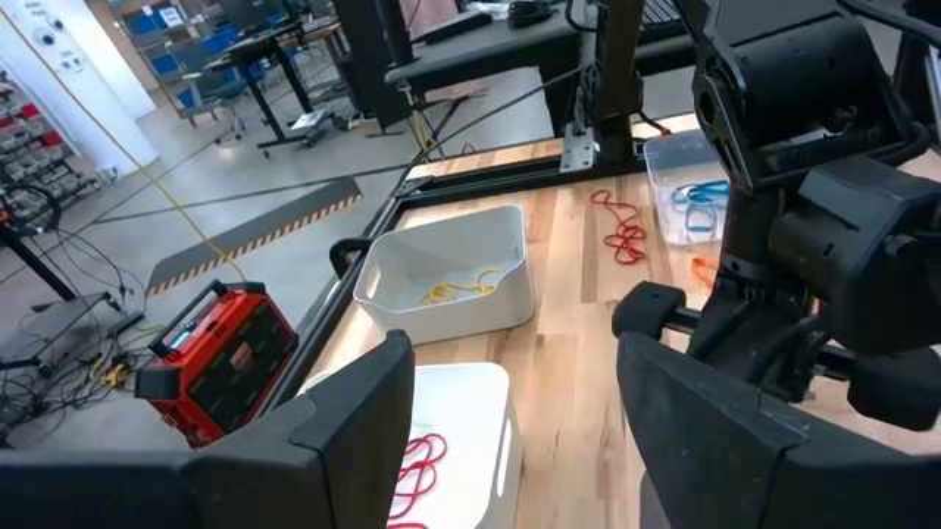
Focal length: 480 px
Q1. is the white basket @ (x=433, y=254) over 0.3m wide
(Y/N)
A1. N

